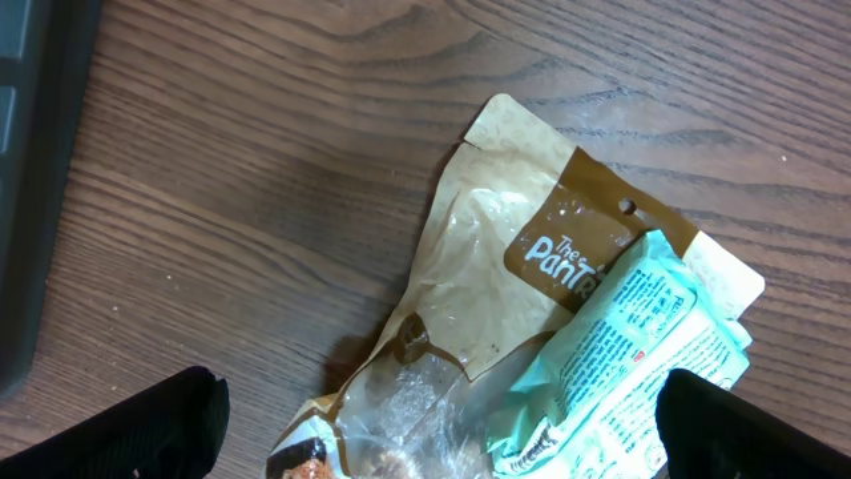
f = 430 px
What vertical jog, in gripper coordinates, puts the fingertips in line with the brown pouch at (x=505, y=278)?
Down: 2.5 centimeters
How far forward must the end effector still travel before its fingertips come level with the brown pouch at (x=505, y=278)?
Around 8.9 centimeters
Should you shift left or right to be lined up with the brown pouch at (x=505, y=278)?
Right
